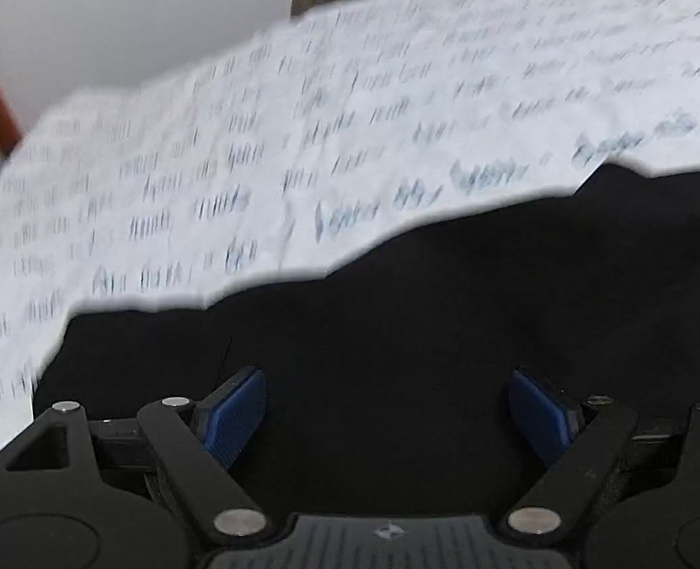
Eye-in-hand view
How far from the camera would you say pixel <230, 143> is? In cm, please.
The range from the camera to pixel <230, 143> is 40.1 centimetres.
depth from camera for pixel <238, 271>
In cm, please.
Pixel <238, 271> lies at roughly 26.0 centimetres from the camera.
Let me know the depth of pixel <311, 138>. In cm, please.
From the viewpoint of this photo, pixel <311, 138> is 35.9 centimetres away.
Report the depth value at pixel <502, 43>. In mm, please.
Relative to the camera, pixel <502, 43> sits at a depth of 406 millimetres.
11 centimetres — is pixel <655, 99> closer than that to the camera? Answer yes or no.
No.
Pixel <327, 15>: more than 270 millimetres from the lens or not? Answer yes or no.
Yes.
